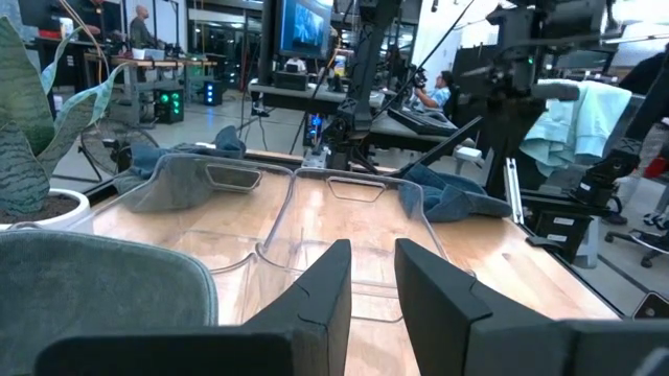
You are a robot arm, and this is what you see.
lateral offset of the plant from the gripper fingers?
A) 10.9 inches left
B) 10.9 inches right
A
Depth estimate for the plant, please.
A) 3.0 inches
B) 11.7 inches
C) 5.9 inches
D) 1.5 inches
B
